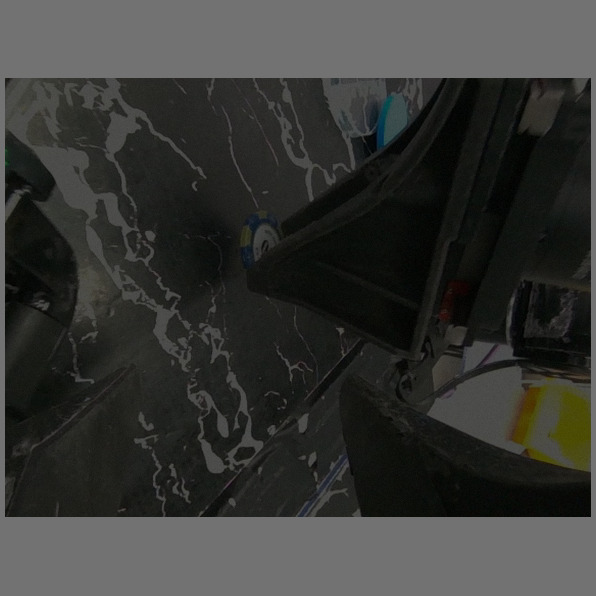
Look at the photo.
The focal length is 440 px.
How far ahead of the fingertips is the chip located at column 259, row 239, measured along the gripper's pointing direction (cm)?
~8.3 centimetres
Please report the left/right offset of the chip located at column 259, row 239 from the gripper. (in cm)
Right 1.0 centimetres
